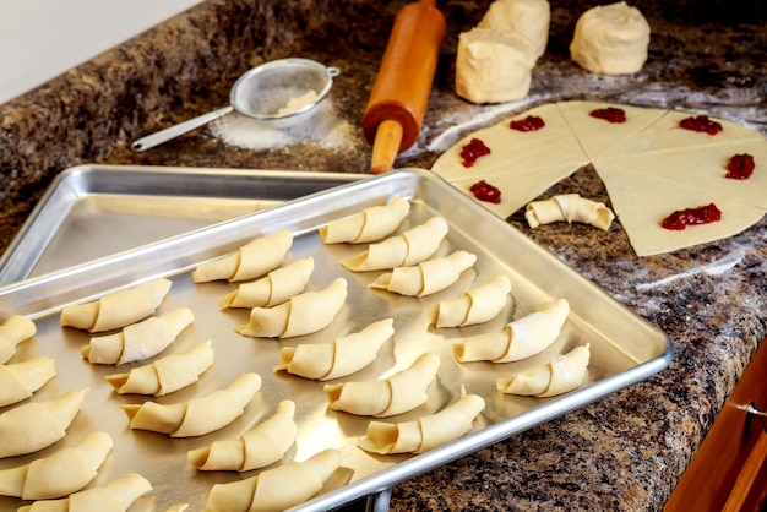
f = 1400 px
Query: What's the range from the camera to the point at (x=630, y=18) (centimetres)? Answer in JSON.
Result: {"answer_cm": 130.6}
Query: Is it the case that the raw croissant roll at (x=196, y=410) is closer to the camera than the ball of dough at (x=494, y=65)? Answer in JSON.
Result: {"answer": true}
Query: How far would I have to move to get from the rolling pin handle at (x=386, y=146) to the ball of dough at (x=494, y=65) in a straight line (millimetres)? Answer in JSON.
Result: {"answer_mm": 157}
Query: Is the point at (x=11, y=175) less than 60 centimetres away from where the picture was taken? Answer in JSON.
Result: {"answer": false}
